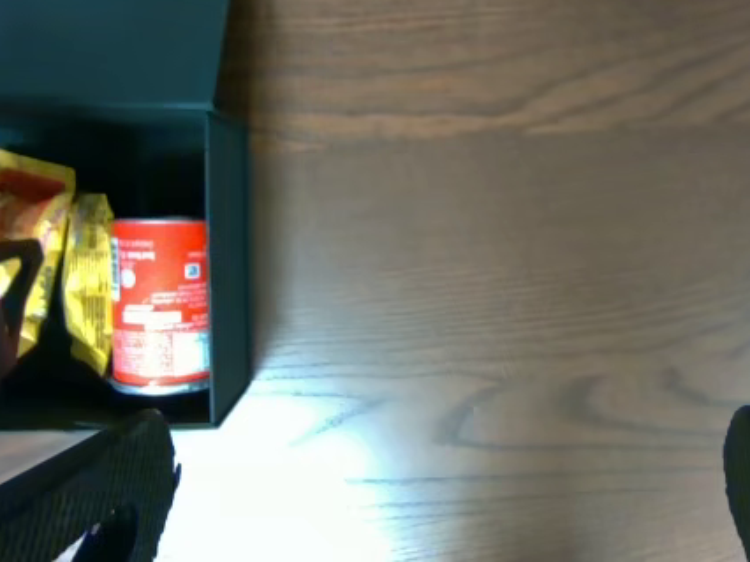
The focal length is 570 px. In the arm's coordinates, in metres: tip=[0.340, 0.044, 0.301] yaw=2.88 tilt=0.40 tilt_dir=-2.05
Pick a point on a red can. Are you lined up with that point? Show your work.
Red can: at (161, 305)
Spot straight below the gripper: (400, 274)
Gap right in the picture ≈ -0.139 m
Gap up in the picture ≈ -0.012 m
Picture right, in the arm's axes = (cos(yaw), sin(yaw)) = (cos(2.88), sin(2.88)) = (-0.966, 0.259)
Picture up, in the arm's axes = (-sin(yaw), cos(yaw)) = (-0.259, -0.966)
Move = gap right * picture right + gap up * picture up = -0.139 * (-0.966, 0.259) + (-0.012) * (-0.259, -0.966) = (0.137, -0.024) m
Goal = tip + move = (0.340, 0.044) + (0.137, -0.024) = (0.477, 0.020) m
Length of the move = sqrt(0.137^2 + (-0.024)^2) = 0.139 m
Lined up (within 0.02 m)? 0.139 >= 0.02, so no
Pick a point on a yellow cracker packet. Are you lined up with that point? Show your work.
Yellow cracker packet: at (87, 268)
Spot straight below the gripper: (400, 274)
Gap right in the picture ≈ -0.190 m
Gap up in the picture ≈ 0.007 m
Picture right, in the arm's axes = (cos(yaw), sin(yaw)) = (cos(2.88), sin(2.88)) = (-0.966, 0.259)
Picture up, in the arm's axes = (-sin(yaw), cos(yaw)) = (-0.259, -0.966)
Move = gap right * picture right + gap up * picture up = -0.190 * (-0.966, 0.259) + 0.007 * (-0.259, -0.966) = (0.182, -0.056) m
Goal = tip + move = (0.340, 0.044) + (0.182, -0.056) = (0.522, -0.012) m
Length of the move = sqrt(0.182^2 + (-0.056)^2) = 0.190 m
Lined up (within 0.02 m)? 0.190 >= 0.02, so no
